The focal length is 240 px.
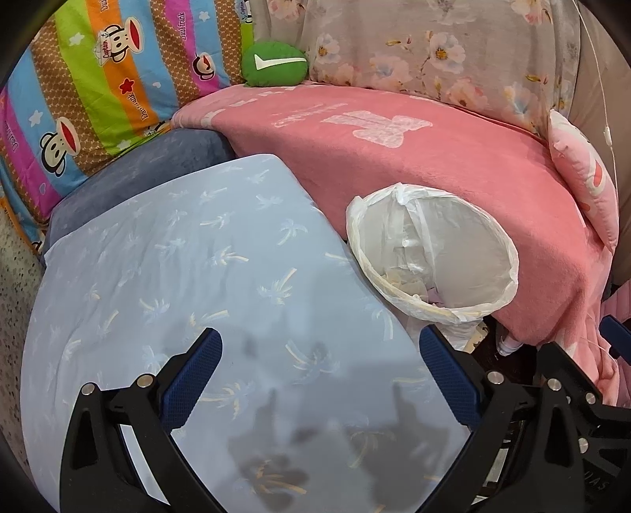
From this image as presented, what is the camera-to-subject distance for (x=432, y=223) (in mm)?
396

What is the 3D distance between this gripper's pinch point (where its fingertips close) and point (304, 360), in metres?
0.096

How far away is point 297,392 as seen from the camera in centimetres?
18.5

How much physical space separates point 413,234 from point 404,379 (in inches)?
11.23

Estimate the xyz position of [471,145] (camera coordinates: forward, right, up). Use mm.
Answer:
(457, 363, 272)

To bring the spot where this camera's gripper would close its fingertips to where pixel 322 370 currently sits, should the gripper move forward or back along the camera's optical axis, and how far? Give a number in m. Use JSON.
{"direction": "forward", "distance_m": 0.068}

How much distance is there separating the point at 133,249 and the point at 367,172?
1.439 feet

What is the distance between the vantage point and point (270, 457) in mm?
144

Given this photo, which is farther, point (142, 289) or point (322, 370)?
point (142, 289)

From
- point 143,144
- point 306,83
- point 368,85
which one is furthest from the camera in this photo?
point 306,83

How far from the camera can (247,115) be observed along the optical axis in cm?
61.1

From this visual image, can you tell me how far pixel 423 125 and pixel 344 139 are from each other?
0.259m

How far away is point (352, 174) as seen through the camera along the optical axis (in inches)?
18.00

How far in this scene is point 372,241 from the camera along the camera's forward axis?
1.341 ft

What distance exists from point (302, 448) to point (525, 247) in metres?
0.418

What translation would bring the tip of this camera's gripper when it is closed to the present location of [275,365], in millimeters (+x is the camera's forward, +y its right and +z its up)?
(72, -41, -63)

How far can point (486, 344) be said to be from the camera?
1.468ft

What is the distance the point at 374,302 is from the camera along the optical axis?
24.3 cm

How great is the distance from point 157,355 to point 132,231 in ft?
0.871

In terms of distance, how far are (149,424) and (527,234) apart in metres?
0.461

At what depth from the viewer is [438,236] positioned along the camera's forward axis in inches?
15.98

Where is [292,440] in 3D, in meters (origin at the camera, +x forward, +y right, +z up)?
(0.156, -0.023, -0.149)

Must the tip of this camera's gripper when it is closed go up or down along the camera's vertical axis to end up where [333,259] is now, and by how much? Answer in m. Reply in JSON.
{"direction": "up", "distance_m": 0.032}

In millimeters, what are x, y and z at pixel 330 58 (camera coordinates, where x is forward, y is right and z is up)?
(872, 47, 951)

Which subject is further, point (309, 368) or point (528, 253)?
point (528, 253)

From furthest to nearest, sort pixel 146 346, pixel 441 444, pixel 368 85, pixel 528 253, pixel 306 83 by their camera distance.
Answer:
1. pixel 306 83
2. pixel 368 85
3. pixel 528 253
4. pixel 146 346
5. pixel 441 444
